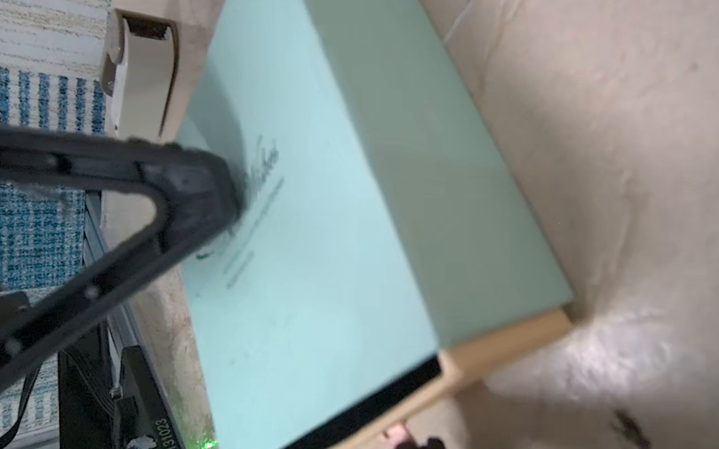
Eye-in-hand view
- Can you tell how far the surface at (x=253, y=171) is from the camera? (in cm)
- Looks like 10.3cm.
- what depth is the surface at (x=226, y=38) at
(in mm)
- Estimated at 113mm.
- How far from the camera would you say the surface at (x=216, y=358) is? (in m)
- Approximately 0.121m.
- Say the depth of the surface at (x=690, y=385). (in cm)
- Roughly 6.5cm.
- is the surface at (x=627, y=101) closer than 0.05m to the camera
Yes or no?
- No.
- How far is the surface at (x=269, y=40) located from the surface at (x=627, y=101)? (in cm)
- roughly 6.9cm
